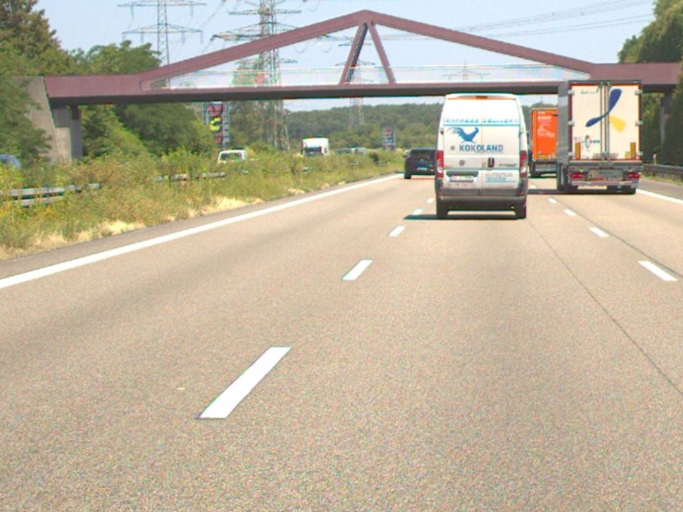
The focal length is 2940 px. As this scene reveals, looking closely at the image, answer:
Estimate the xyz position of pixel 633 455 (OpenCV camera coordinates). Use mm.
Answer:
(1440, 981, 14472)

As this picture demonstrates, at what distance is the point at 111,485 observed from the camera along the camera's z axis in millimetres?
13270

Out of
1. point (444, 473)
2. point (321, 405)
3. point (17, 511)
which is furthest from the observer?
point (321, 405)

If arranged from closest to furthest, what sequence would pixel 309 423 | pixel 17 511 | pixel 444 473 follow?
pixel 17 511
pixel 444 473
pixel 309 423

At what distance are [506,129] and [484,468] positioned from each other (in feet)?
162

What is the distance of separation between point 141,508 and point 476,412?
476cm

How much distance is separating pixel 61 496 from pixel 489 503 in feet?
6.11

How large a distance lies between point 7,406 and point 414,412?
238cm

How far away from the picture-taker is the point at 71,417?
16.6 meters

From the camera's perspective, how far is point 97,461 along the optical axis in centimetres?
1431

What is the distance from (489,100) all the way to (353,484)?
50.1 m

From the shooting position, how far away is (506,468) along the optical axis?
13919 mm

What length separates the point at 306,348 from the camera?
22.0 metres

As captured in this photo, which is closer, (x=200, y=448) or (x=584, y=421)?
(x=200, y=448)

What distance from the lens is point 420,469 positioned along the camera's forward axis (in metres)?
13.9

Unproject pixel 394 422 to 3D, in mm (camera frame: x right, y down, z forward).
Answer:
(293, 914, 16276)

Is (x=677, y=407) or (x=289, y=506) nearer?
(x=289, y=506)

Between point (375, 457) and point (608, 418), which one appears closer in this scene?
point (375, 457)

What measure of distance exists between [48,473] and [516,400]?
4.61m

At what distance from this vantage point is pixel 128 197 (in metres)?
57.8

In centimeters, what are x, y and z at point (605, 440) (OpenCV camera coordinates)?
(137, 96, 1529)

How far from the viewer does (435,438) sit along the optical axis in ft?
50.5

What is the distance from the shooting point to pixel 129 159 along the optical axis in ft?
208
